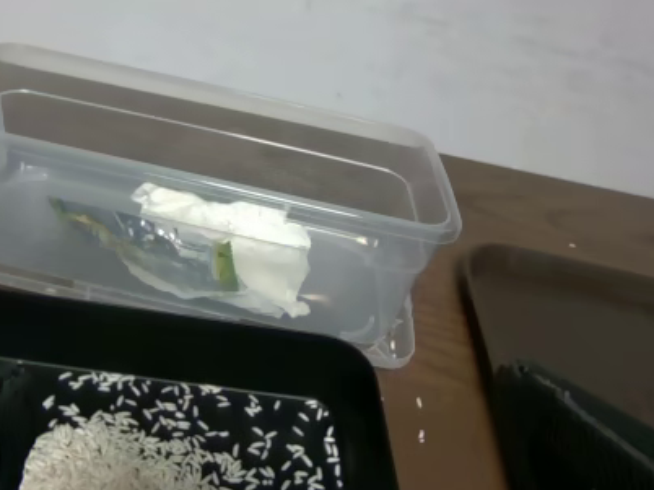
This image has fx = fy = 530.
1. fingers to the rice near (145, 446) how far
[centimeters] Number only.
18.3
